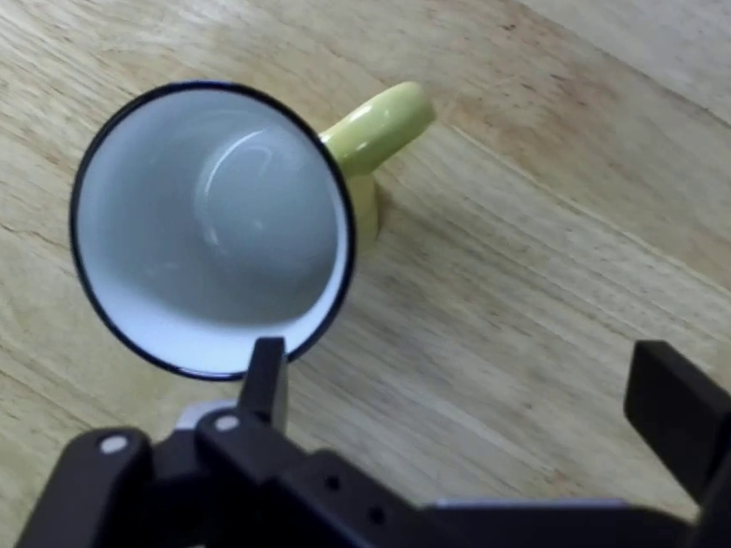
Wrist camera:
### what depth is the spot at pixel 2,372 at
32.6 centimeters

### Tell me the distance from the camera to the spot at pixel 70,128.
29.4 centimeters

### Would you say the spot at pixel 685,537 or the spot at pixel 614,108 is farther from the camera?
the spot at pixel 614,108

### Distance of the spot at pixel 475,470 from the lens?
29.2 centimeters

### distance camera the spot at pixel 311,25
26.6 centimeters

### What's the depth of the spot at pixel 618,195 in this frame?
25.9 centimeters

